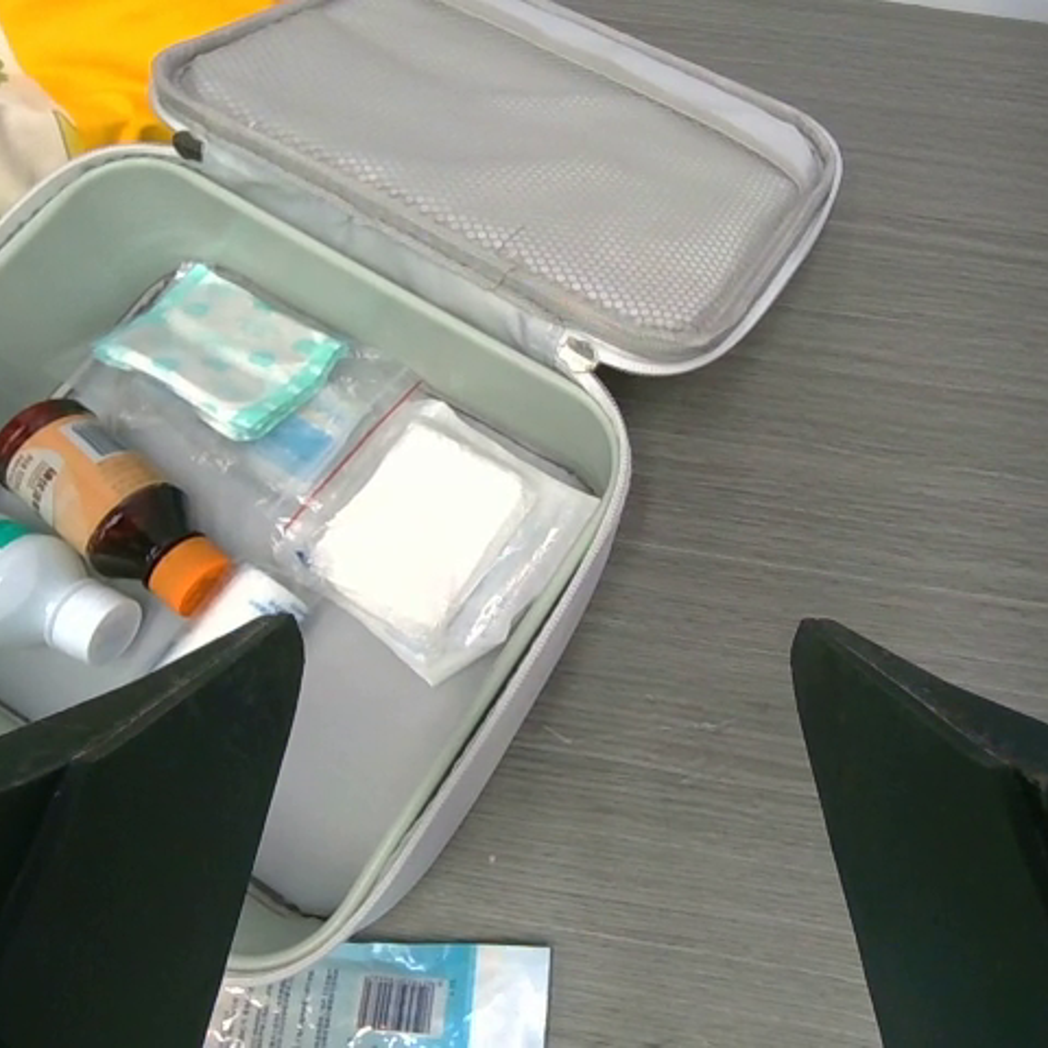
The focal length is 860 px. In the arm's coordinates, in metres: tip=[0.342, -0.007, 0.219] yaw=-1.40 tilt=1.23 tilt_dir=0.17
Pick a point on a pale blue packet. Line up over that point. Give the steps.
Pale blue packet: at (387, 998)
Where the gripper would land: (541, 757)
Offset right in the picture ≈ -0.054 m
Offset up in the picture ≈ -0.085 m
Picture right, in the arm's axes = (cos(yaw), sin(yaw)) = (cos(-1.40), sin(-1.40)) = (0.170, -0.985)
Picture up, in the arm's axes = (-sin(yaw), cos(yaw)) = (0.985, 0.170)
Move = offset right · picture right + offset up · picture up = -0.054 · (0.170, -0.985) + (-0.085) · (0.985, 0.170) = (-0.093, 0.039) m
Target = tip + move = (0.342, -0.007) + (-0.093, 0.039) = (0.249, 0.032) m
Length of the move = √((-0.093)² + 0.039²) = 0.101 m
Lined up already (within 0.02 m)? 0.101 ≥ 0.02, so no
